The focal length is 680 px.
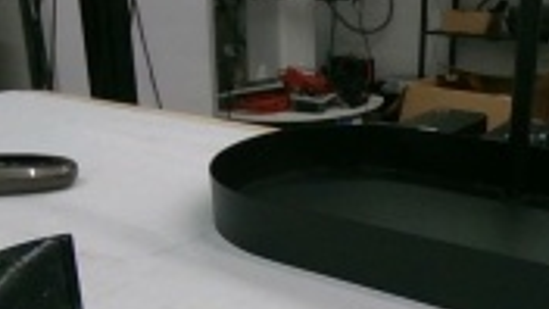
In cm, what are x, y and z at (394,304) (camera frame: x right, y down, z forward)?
(5.0, 6.2, 27.4)

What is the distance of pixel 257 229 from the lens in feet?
1.050

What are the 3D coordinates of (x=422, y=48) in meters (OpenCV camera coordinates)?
(0.736, -0.517, 3.373)

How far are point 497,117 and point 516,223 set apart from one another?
226.3 centimetres

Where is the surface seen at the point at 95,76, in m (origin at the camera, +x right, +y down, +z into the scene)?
(-0.396, -0.169, 1.585)

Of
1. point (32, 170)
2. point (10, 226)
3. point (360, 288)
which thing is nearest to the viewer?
point (360, 288)

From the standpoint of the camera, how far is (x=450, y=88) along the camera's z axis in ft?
9.212

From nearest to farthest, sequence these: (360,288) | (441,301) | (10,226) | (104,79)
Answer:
(441,301) → (360,288) → (10,226) → (104,79)

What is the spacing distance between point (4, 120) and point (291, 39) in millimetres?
2775

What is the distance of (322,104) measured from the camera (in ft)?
10.312

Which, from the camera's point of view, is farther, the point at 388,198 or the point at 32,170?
the point at 32,170

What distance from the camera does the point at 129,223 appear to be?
376 millimetres

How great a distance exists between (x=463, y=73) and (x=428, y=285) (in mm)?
2926

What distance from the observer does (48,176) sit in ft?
1.411

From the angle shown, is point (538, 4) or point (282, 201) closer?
point (538, 4)

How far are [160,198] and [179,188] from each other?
0.064ft

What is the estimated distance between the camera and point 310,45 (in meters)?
3.437

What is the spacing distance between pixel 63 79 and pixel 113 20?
1.679ft

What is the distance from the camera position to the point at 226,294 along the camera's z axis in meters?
0.287

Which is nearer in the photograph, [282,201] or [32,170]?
[282,201]

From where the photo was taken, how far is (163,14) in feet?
8.484

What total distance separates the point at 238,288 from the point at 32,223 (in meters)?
0.147

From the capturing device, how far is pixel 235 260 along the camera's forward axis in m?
0.322
